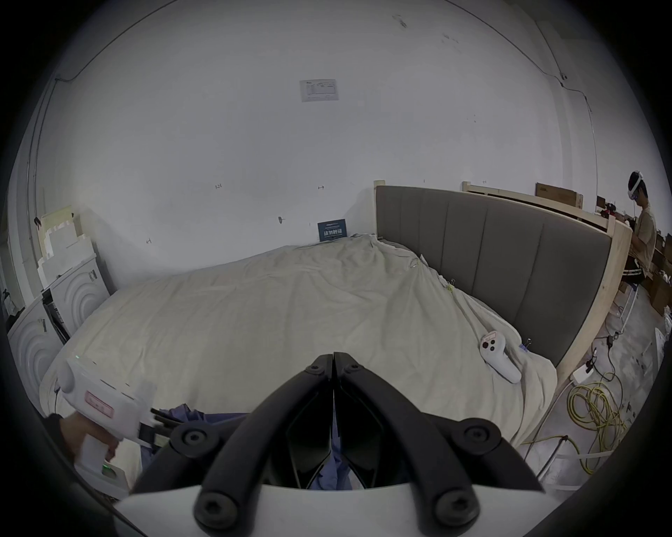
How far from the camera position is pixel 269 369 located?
1.301ft

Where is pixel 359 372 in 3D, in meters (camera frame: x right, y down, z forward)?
(0.011, 0.047, 0.081)

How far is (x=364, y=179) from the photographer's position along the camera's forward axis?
1156 mm

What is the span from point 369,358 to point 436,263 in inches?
16.68

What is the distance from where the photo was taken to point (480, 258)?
1.430 feet

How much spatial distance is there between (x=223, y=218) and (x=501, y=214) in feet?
4.22

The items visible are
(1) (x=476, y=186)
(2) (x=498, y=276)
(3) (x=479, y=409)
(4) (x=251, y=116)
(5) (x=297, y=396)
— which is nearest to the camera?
(5) (x=297, y=396)

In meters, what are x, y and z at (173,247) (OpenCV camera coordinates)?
(-1.070, -0.142, 1.017)

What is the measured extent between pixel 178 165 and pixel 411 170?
1.51 metres

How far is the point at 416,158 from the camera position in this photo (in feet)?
3.81

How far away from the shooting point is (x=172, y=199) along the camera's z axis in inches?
35.78

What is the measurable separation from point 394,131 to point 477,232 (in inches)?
40.11

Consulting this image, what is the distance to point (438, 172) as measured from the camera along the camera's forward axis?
1.23 metres

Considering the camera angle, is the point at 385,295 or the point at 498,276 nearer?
the point at 498,276

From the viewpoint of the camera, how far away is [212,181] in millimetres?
949

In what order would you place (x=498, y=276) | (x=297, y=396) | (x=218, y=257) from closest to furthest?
(x=297, y=396), (x=498, y=276), (x=218, y=257)

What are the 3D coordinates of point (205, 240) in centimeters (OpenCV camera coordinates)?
(-82.0, -17.7, 106.5)

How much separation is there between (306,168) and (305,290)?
766 mm

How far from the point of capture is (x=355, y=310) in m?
0.54

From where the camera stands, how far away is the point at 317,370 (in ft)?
0.28

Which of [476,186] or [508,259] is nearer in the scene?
[508,259]

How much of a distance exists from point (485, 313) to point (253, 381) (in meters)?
0.57

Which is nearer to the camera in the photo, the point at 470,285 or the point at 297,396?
the point at 297,396
